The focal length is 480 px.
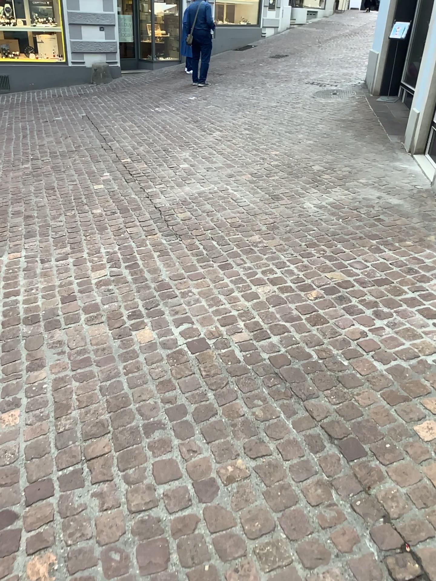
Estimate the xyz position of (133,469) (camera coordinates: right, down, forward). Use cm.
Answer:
(-30, 66, 172)

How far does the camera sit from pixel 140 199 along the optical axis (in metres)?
4.19

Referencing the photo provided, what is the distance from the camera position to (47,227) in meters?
3.84

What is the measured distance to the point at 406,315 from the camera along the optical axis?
96.1 inches

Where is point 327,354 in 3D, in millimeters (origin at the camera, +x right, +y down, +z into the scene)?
(503, 320, 2211)

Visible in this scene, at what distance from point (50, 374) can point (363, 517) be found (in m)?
1.47

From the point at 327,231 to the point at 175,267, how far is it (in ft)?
3.68

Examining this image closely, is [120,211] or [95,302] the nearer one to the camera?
[95,302]

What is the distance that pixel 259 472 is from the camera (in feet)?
5.50

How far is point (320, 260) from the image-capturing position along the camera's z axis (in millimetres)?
2996

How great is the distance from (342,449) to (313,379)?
0.39m

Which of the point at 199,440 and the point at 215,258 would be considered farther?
the point at 215,258

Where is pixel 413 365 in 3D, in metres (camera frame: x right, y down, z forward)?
(0.85, 0.35, 2.10)

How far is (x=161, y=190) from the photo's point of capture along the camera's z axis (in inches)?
171

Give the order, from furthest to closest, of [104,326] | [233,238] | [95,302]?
[233,238]
[95,302]
[104,326]

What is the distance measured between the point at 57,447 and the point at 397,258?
2.22m

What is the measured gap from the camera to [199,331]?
2.44m

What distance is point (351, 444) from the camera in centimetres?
175

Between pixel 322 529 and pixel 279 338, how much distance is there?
38.9 inches

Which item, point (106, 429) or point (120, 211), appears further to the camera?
point (120, 211)

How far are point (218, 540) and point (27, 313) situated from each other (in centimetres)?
177

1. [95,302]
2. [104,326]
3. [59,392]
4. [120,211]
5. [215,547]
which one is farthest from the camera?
[120,211]

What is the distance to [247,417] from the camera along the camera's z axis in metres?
1.90
